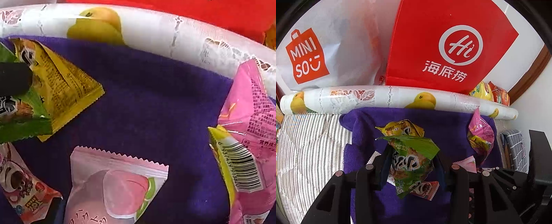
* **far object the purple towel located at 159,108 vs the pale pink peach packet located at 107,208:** purple towel
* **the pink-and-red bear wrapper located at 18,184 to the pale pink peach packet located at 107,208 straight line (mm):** 73
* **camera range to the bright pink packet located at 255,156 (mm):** 98
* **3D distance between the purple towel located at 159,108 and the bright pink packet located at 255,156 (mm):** 98
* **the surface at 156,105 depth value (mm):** 184
